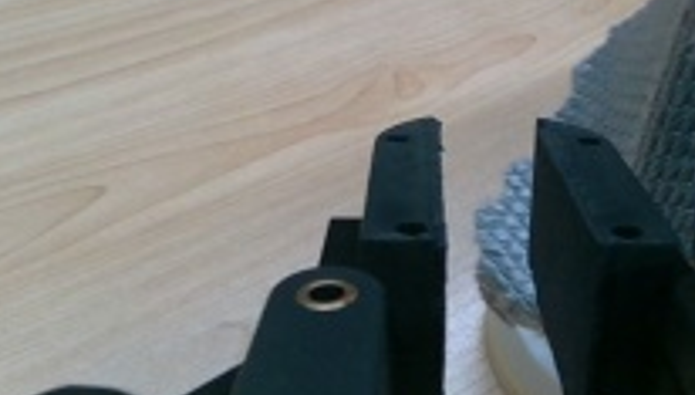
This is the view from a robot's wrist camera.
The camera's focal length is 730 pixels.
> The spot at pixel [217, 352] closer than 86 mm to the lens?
No.
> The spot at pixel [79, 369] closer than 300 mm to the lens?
Yes.
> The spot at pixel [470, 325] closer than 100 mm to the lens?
No.
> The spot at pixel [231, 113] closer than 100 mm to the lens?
No.
